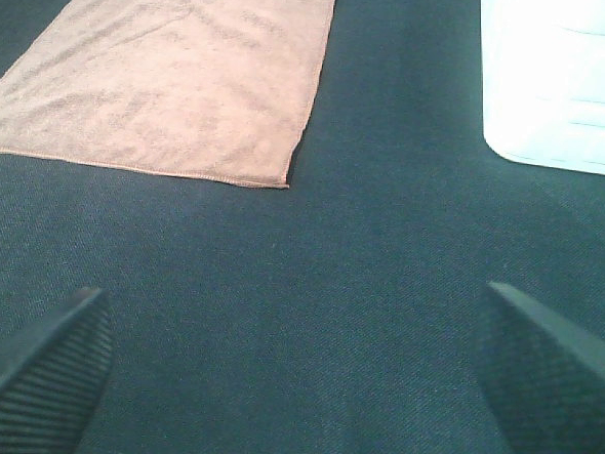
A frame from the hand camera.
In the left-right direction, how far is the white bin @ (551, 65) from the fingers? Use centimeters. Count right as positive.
19.3

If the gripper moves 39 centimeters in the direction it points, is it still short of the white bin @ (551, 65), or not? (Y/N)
N

